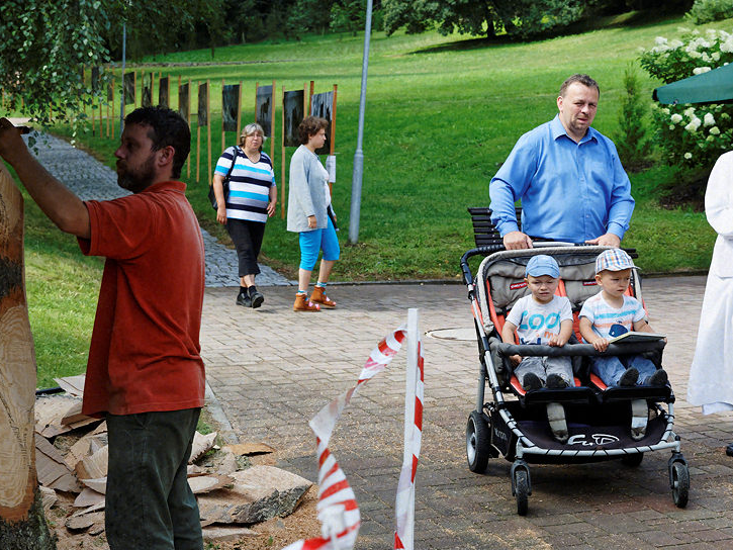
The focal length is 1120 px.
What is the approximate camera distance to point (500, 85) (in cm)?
3815

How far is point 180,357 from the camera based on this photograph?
3754mm

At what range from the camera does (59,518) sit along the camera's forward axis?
5.38 meters

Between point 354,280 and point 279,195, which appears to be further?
point 279,195

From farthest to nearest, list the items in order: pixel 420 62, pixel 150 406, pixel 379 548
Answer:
1. pixel 420 62
2. pixel 379 548
3. pixel 150 406

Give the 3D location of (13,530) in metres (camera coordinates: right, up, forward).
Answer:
(-1.17, -0.85, 3.64)

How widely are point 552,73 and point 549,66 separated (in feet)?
11.3

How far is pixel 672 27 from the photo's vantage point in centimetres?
4785

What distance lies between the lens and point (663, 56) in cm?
2054

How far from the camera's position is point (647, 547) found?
17.1 ft

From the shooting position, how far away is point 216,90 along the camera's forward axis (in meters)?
41.4

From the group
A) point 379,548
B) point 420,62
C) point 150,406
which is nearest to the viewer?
point 150,406

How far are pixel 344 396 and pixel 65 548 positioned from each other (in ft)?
7.19

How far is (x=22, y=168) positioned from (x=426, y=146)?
25.7 metres

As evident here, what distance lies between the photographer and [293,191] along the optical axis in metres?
11.8

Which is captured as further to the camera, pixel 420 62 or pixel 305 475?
pixel 420 62

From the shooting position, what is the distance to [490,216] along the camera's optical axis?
22.7 feet

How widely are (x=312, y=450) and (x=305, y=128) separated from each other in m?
5.45

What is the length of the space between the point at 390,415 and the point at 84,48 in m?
7.38

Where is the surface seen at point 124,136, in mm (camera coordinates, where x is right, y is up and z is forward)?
(-830, 474, 3804)

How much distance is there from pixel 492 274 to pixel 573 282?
1.51 ft

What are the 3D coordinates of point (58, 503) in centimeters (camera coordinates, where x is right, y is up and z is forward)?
(-155, -115, 553)

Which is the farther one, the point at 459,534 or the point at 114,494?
the point at 459,534
